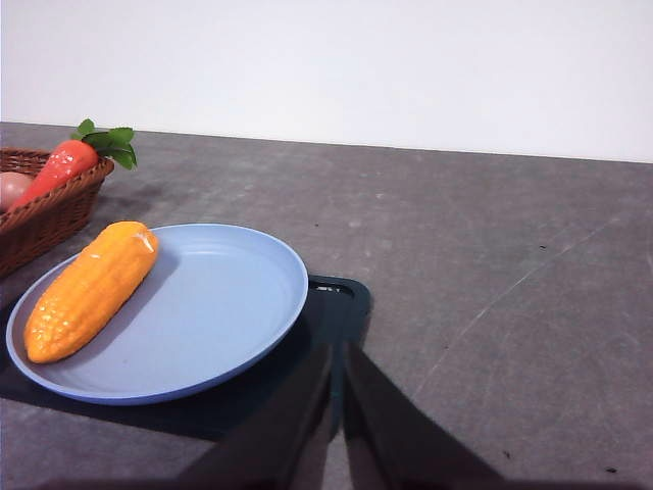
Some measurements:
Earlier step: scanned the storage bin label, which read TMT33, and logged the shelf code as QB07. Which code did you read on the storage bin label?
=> The storage bin label read TMT33.
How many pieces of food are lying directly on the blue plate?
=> There is one piece of food on the blue plate.
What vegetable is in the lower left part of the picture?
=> Corn
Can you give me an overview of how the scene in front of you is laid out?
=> I see a dark grey surface with a plain white background behind it. The objects are gathered on the left side, while the right side of the surface is clear.
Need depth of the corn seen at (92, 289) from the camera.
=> 12.1 inches.
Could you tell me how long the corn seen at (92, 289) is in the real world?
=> 5.0 inches.
